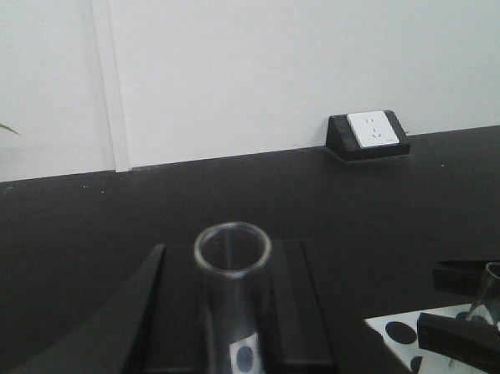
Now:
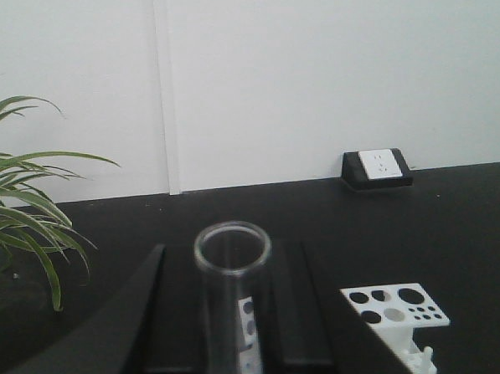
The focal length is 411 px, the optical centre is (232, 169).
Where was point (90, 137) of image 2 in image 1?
[1, 98]
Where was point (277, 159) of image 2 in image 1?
[250, 125]
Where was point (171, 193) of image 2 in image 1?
[117, 170]
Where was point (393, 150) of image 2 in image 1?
[386, 112]
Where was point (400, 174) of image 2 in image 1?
[396, 140]
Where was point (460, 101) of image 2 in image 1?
[462, 53]
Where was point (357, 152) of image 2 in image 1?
[345, 115]
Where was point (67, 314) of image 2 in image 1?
out of view
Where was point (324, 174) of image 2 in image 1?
[306, 142]
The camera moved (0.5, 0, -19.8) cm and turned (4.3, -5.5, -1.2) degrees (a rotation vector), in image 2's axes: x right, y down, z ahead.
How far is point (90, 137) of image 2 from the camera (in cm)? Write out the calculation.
Same point in image 1: (1, 98)
Lens distortion: small
With the camera's turn undone = (1, 98) rotated by (-4.3, 5.5, 1.2) degrees = (54, 128)
Parallax in x = 54 - 90 = -36 px
Pixels from centre = 54 - 232 = -178 px
Depth = (focal length * move right - pixels from centre * move ahead) / parallax = (411 * 0.5 - (-178) * (-19.8)) / (-36) = (205.5 - 3524.4) / (-36) = -3318.9 / (-36) = 92.2 cm
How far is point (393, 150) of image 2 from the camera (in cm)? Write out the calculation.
Same point in image 1: (386, 112)
Lens distortion: small
With the camera's turn undone = (386, 112) rotated by (-4.3, 5.5, 1.2) degrees = (432, 145)
Parallax in x = 432 - 393 = 39 px
Pixels from centre = 432 - 232 = 200 px
Depth = (focal length * move right - pixels from centre * move ahead) / parallax = (411 * 0.5 - 200 * (-19.8)) / 39 = (205.5 - (-3960)) / 39 = 4165.5 / 39 = 106.8 cm
